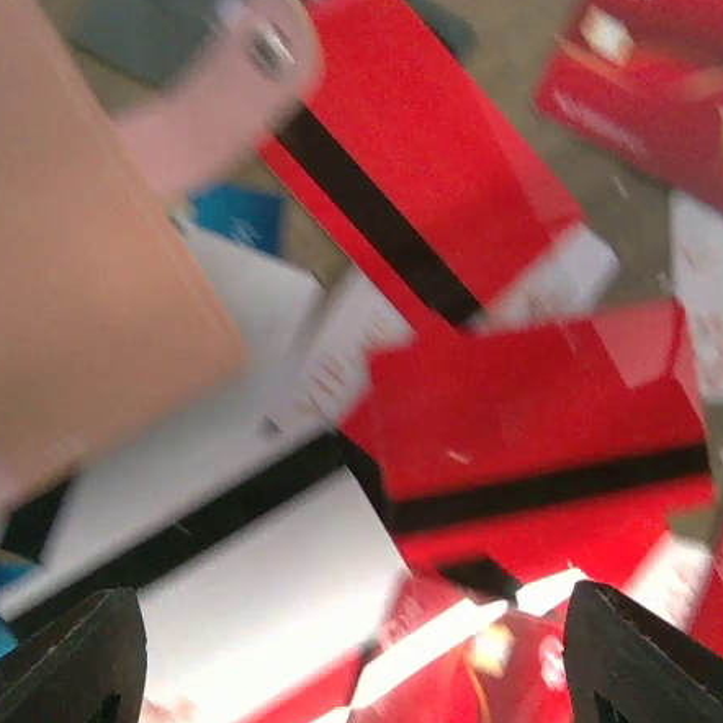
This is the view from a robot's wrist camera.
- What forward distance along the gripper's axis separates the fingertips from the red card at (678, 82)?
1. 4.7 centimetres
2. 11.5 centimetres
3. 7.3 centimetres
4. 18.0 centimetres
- 2. 11.5 centimetres
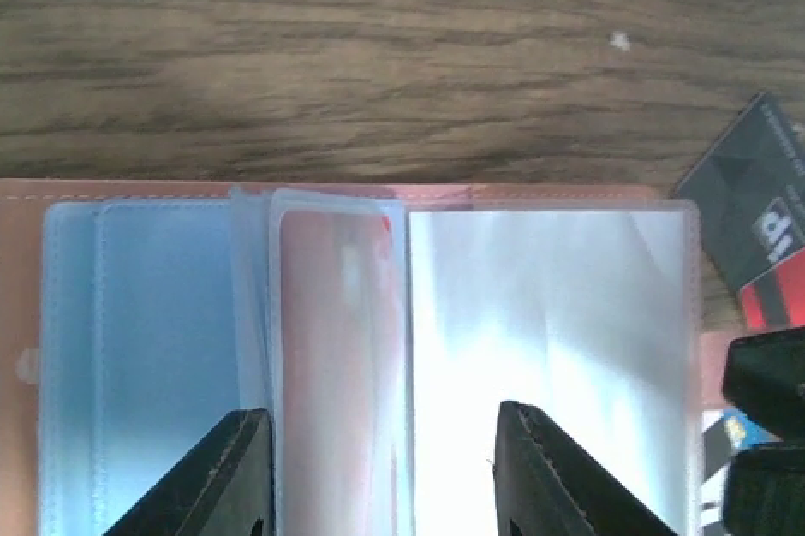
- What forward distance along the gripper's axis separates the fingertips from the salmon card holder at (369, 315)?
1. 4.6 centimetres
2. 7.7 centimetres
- 1. 4.6 centimetres
